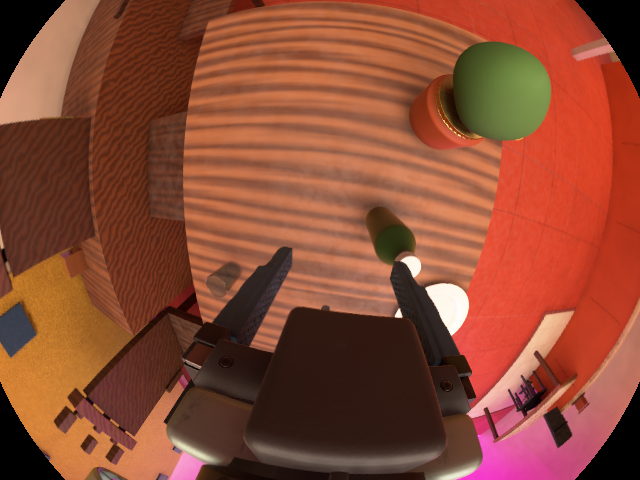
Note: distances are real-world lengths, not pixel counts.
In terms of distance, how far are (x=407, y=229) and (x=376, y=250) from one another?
2.39 inches

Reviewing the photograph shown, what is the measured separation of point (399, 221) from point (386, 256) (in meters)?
0.08

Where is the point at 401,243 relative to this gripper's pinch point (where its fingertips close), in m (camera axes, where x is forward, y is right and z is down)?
(0.121, 0.099, -0.014)

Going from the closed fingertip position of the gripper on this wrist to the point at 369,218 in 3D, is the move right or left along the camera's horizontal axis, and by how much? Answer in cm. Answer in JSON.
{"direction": "right", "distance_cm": 8.9}

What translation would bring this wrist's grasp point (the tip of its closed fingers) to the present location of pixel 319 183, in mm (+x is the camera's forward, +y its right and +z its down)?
(320, -19, -153)

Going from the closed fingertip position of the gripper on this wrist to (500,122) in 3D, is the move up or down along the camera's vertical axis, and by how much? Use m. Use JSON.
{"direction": "up", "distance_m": 0.161}

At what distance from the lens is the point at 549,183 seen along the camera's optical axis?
0.94m

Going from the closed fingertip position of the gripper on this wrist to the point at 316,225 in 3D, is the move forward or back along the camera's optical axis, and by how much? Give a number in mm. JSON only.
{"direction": "forward", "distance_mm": 354}

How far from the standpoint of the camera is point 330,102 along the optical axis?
420mm

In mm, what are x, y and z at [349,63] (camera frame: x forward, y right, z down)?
(379, 71, -424)

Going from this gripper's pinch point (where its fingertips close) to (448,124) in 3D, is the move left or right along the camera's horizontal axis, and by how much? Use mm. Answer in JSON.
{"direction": "right", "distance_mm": 204}

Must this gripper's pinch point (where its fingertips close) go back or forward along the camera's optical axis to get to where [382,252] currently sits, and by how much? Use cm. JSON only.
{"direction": "forward", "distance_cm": 14.7}

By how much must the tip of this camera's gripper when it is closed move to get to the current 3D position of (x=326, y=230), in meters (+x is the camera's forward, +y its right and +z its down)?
(0.355, -0.002, -0.043)

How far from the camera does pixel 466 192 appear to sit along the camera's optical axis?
0.44 meters

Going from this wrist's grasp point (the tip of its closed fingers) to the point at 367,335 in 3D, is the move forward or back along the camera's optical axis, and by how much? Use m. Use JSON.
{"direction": "back", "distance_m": 0.126}

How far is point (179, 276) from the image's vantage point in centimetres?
118.1

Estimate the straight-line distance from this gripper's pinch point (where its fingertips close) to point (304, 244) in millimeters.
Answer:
379

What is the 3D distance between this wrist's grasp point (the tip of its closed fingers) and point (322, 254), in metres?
0.38

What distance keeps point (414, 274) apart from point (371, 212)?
23.6 cm

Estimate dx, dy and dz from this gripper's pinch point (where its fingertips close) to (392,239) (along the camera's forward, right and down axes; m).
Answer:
(0.134, 0.090, -0.020)
